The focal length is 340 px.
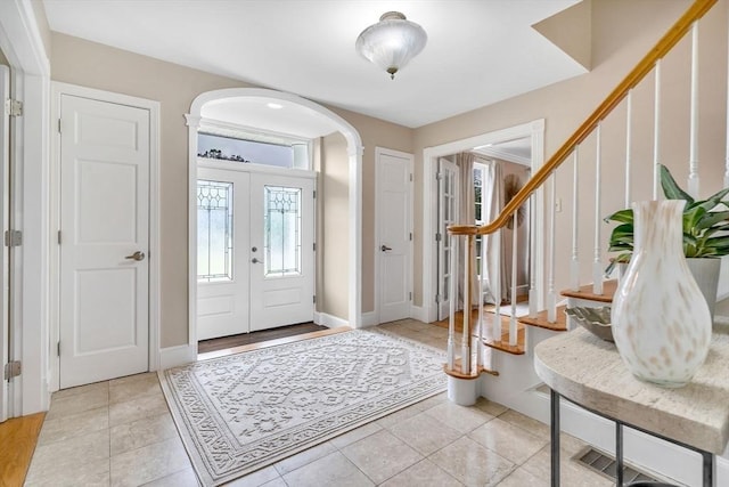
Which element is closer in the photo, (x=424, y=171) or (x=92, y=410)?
(x=92, y=410)

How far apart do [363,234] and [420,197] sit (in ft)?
3.07

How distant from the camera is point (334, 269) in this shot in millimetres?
4285

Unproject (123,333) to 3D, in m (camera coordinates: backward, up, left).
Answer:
(-2.59, -0.67, 1.81)

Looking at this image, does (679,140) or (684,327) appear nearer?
(684,327)

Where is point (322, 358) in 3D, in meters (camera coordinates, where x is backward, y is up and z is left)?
(-2.96, -0.99, 0.36)

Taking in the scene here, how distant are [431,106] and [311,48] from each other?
5.20 feet

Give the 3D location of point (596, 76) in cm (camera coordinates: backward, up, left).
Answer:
(-279, 135, -188)

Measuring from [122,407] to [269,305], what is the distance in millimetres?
2042

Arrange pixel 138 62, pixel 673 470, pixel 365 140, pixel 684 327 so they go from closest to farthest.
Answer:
pixel 684 327 → pixel 673 470 → pixel 138 62 → pixel 365 140

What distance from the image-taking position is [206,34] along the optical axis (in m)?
2.36

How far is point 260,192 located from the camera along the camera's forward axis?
400cm

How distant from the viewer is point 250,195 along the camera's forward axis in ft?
12.9

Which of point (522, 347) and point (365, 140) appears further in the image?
point (365, 140)

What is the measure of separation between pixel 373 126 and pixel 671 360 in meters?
3.82

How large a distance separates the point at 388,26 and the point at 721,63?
7.10 feet

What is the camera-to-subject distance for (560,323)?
1.89m

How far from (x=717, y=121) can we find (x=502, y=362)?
2091 millimetres

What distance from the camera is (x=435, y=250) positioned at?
434cm

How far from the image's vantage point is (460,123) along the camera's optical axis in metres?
3.87

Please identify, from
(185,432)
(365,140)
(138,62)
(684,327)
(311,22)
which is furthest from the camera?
(365,140)

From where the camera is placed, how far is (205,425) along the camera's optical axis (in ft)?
6.36

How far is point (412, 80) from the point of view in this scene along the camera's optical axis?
9.97 feet
